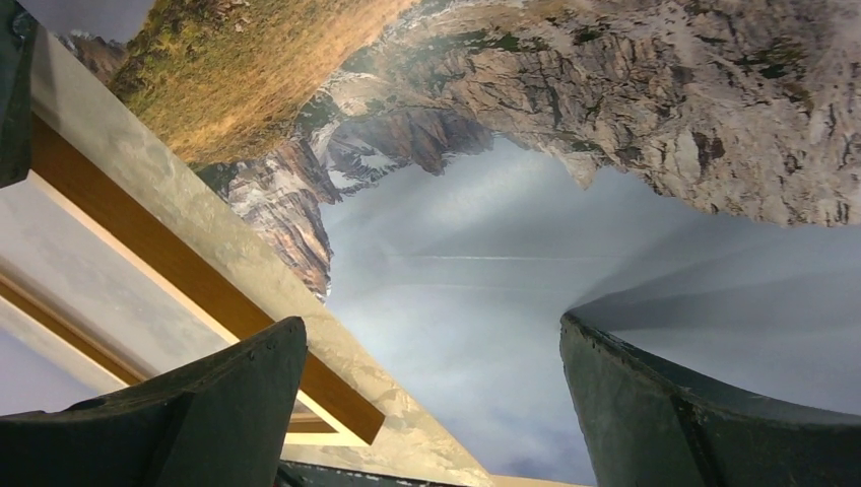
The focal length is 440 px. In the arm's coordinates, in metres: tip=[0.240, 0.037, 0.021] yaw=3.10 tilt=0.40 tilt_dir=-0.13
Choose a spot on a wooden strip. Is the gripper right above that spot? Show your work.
Wooden strip: pixel (64, 167)
Where the gripper would land: (449, 295)
Gap right in the image ~ -0.186 m
Gap up in the image ~ 0.009 m
Image right, in the arm's axes = (cos(yaw), sin(yaw)) = (cos(3.10), sin(3.10)) = (-0.999, 0.042)
Image up, in the arm's axes = (-sin(yaw), cos(yaw)) = (-0.042, -0.999)
Move = gap right * image right + gap up * image up = -0.186 * (-0.999, 0.042) + 0.009 * (-0.042, -0.999) = (0.185, -0.017) m
Goal = tip + move = (0.240, 0.037) + (0.185, -0.017) = (0.425, 0.020) m
Length of the move = sqrt(0.185**2 + (-0.017)**2) = 0.186 m
Lined up (within 0.02 m)? 0.186 >= 0.02, so no
